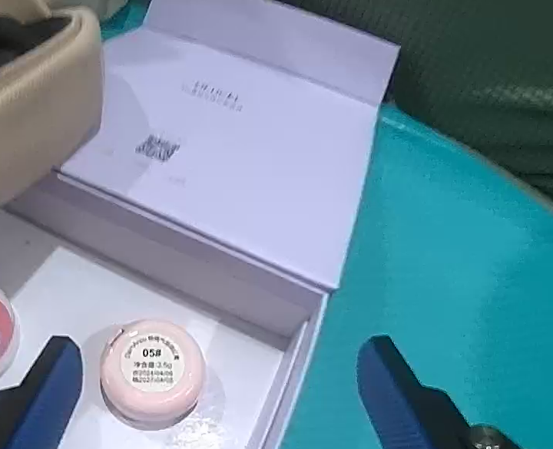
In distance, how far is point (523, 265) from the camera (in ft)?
1.00

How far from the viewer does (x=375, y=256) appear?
0.961 ft

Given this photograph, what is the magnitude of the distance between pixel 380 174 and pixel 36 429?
0.29 metres

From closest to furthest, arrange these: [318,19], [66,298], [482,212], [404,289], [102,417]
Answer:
1. [102,417]
2. [66,298]
3. [404,289]
4. [482,212]
5. [318,19]

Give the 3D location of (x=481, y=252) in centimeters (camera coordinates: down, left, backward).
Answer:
(2.0, -14.4, -30.7)

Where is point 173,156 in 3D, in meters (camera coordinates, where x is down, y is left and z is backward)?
(-0.035, 0.053, -0.242)

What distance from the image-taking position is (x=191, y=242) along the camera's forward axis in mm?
213

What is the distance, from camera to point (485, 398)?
24.7cm

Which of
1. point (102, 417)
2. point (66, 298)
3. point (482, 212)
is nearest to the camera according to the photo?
point (102, 417)

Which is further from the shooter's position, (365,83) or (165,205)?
(365,83)

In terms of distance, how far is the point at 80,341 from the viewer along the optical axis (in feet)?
0.72

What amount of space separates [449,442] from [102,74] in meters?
0.22

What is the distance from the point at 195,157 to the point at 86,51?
0.08 metres

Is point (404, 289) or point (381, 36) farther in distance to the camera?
point (381, 36)

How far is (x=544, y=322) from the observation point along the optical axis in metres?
0.28

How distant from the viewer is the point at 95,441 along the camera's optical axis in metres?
0.19

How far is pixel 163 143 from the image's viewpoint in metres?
0.25

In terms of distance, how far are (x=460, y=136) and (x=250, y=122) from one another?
0.710 feet

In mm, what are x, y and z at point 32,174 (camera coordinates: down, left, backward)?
(-22, 109, -191)

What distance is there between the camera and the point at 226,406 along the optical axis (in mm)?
220

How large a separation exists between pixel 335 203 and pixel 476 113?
0.21m

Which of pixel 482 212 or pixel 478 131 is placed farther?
pixel 478 131

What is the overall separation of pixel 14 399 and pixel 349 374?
19.4cm
